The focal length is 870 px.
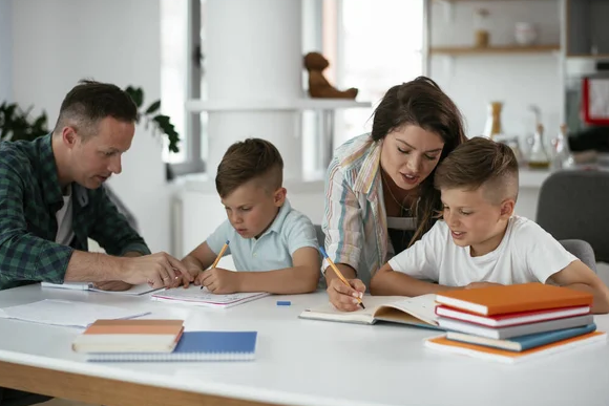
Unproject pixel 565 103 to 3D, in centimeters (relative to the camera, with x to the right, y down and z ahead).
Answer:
(177, -68, 587)

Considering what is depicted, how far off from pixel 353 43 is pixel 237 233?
487cm

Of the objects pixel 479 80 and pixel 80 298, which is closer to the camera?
pixel 80 298

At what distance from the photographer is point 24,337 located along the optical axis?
5.10 ft

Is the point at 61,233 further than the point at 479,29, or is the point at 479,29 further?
the point at 479,29

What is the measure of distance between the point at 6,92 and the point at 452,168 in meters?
2.56

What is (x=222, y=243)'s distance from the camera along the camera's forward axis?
92.3 inches

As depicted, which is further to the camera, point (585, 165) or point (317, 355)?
point (585, 165)

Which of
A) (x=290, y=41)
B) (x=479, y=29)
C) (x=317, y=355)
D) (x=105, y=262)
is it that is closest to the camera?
(x=317, y=355)

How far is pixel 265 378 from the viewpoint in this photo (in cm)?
128

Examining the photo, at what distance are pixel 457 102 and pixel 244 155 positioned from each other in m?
4.55

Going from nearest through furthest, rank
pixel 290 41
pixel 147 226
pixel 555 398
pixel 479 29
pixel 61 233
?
pixel 555 398 < pixel 61 233 < pixel 290 41 < pixel 147 226 < pixel 479 29

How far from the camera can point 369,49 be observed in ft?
22.7

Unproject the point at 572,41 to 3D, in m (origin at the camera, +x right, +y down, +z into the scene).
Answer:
(1.80, -1.09, 5.82)

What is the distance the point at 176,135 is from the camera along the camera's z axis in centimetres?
320

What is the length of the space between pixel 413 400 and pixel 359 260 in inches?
38.1

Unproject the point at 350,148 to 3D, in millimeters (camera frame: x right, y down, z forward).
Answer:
(116, -139, 2205)

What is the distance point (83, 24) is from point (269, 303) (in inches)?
108

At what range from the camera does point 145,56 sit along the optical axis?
460cm

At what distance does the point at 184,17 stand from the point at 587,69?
2.69 meters

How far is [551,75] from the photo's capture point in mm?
6255

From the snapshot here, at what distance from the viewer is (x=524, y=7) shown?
6.23m

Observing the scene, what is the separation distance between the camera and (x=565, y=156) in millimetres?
4323
